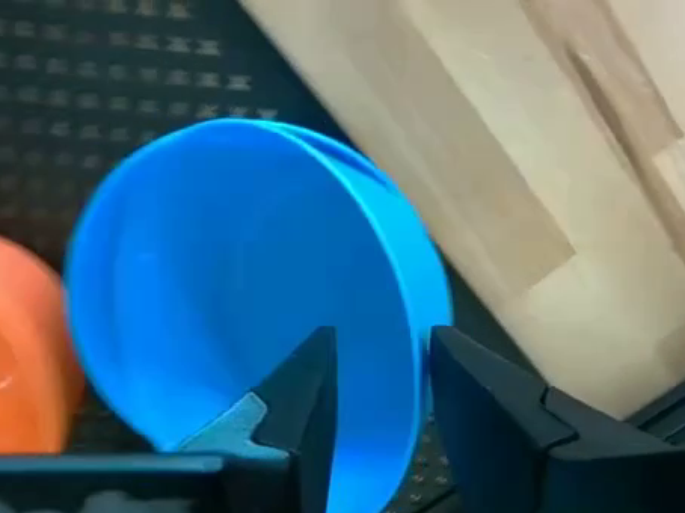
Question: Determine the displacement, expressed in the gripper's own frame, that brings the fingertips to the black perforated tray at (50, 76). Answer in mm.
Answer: left by 123, up by 59, forward by 100

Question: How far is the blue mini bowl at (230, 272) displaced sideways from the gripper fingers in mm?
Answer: left by 47

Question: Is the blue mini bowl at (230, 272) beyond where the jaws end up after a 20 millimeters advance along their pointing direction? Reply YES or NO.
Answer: YES.

